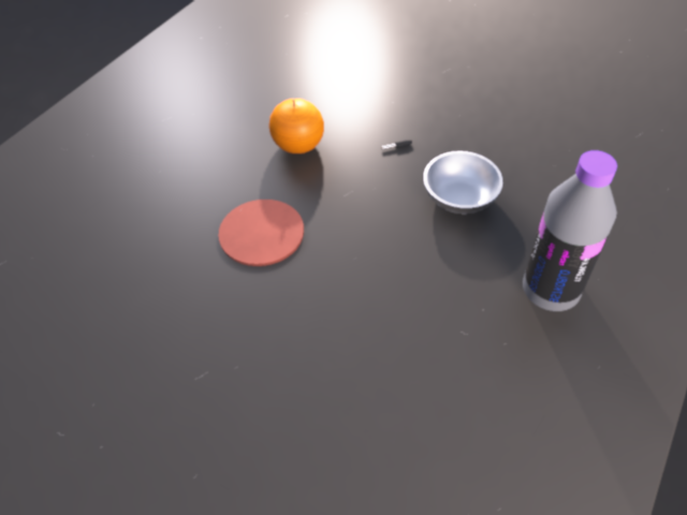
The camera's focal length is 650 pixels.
**What depth would a depth sensor at the camera report for the point at <369, 416>? No need to be exact.**
about 0.58 m

**Report the depth value at the coaster seen at <261, 232>. No need to be exact.**
about 0.71 m

**From the camera, how far is the bottle seen at <571, 234>? No need to be exact.**
about 0.55 m

**In this picture, how far from the camera is the bowl seen at <463, 181>? No need to be exact.**
about 0.75 m

**Distance from the coaster seen at <261, 232> to the bowl seen at <463, 181>? No need to be exact.**
about 0.24 m

**Which is nearer to the camera, would you say: the point at <13, 35> or the point at <167, 415>?**
the point at <167, 415>

**which of the point at <311, 135> and the point at <628, 310> does the camera see from farther away**
the point at <311, 135>

**Can you tell me whether the point at <589, 168> or the point at <342, 85> is closer to the camera?**
the point at <589, 168>

